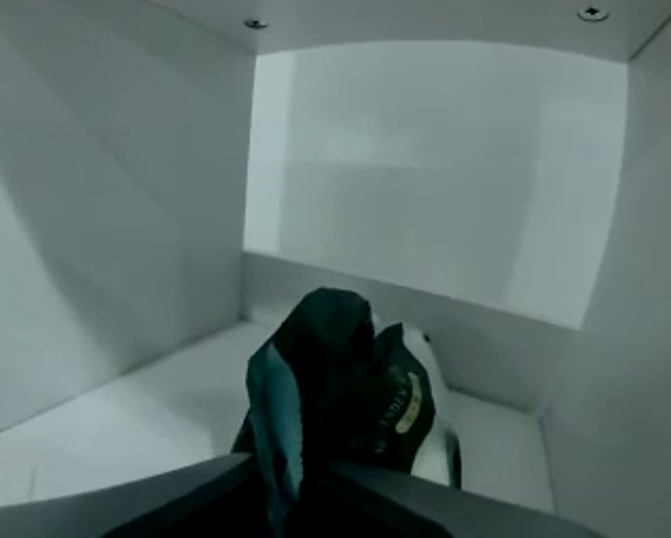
**Question:** the point at x=519, y=176 further from lens than the point at x=271, y=151
Return a boolean.
**Answer:** False

**Question:** Please tell me the depth of the point at x=242, y=244 as seen from the camera.
**Answer:** Around 0.258 m.

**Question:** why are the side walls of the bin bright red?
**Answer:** They aren't red, the side walls are a pale white-grey.

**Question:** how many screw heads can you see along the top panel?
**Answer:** Two screw heads are visible.

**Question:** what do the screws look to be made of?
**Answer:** Metal

**Question:** distance from camera to the back wall at x=439, y=170?
**Answer:** Around 0.276 m.

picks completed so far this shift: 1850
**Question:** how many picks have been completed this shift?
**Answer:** 1850 picks

